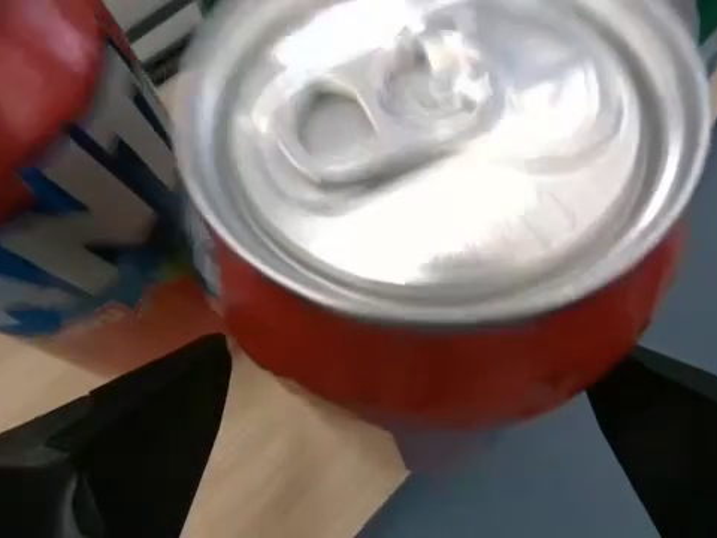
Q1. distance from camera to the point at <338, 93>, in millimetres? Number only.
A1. 74

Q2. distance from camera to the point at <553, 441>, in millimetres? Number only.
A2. 182

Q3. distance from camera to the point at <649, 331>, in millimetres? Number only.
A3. 198

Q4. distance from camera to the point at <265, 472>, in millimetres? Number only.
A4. 141

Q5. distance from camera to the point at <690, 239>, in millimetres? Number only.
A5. 215

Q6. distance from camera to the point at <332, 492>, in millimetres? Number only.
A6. 139

